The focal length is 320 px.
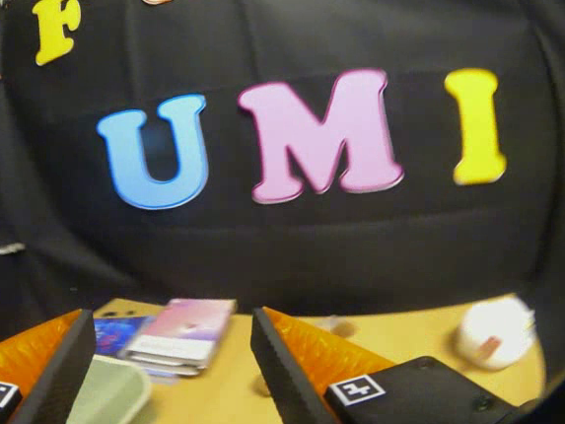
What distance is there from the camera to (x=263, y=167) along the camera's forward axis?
0.788 m

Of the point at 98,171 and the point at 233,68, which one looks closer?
the point at 233,68

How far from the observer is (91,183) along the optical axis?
0.872 m

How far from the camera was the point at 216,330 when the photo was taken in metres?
0.587

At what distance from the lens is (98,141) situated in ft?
2.731

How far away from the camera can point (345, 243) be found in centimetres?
80.5

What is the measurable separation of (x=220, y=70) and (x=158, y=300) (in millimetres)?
800

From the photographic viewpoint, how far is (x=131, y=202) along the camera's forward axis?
0.866 metres

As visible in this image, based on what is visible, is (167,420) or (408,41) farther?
(408,41)

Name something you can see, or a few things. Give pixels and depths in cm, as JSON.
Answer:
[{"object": "wooden table", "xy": [232, 407], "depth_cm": 47.3}]

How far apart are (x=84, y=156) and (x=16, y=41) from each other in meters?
0.713

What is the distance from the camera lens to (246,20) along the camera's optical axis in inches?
27.53

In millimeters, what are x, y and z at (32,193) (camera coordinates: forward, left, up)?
(906, 886, 59)

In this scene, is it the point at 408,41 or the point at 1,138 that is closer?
the point at 408,41

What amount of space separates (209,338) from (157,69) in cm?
78.3

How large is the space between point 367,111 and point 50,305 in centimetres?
125.8

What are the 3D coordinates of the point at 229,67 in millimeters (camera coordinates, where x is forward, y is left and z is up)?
(737, 115, 417)

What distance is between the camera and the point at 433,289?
799 mm
